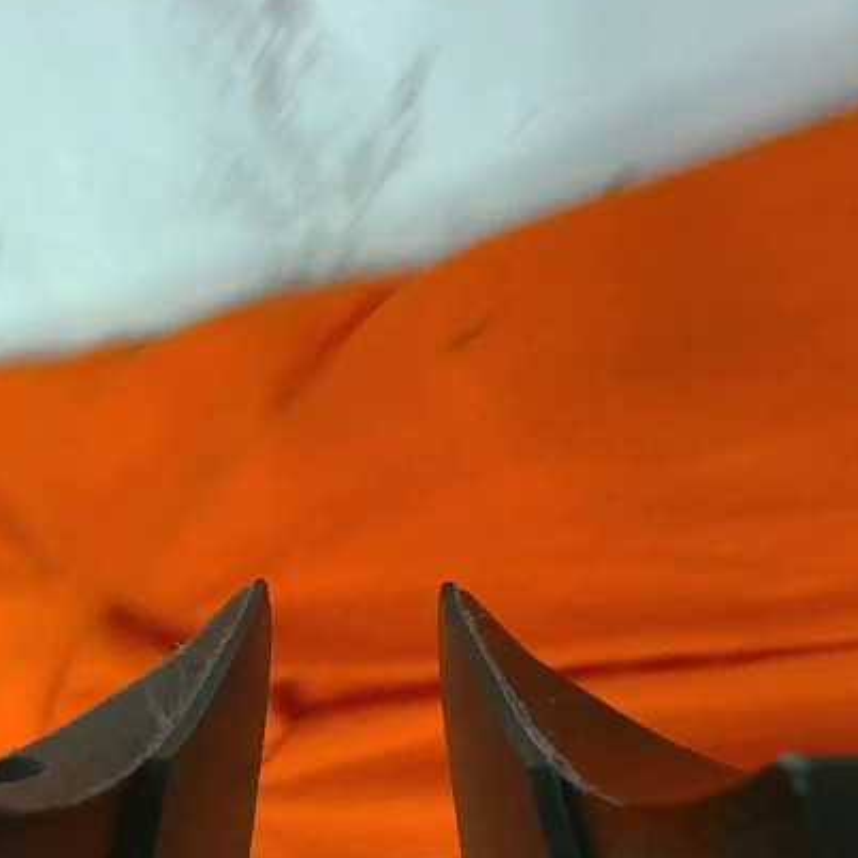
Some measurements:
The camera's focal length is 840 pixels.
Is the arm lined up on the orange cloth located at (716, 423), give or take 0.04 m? Nope
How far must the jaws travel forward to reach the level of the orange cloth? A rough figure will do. 0.05 m
